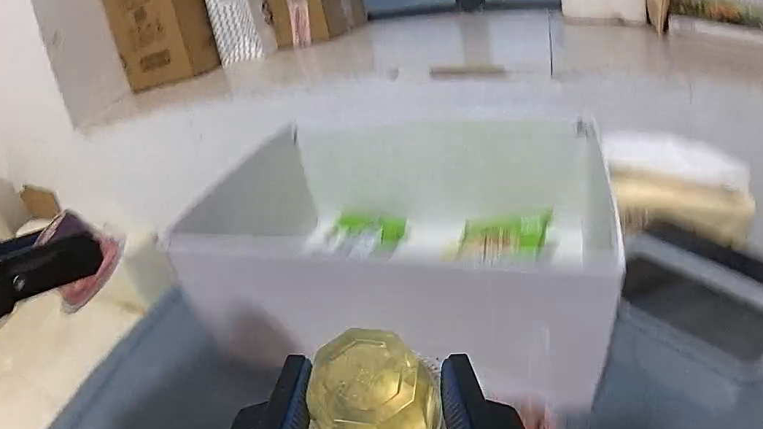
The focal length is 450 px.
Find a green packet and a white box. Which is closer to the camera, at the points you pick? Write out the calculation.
Green packet: pixel (500, 237), depth ≈ 34.4 cm
White box: pixel (532, 326), depth ≈ 21.6 cm
Comparison: 21.6 < 34.4
Closer: white box
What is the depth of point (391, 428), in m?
0.102
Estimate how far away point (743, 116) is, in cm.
35.4
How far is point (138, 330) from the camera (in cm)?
39.6
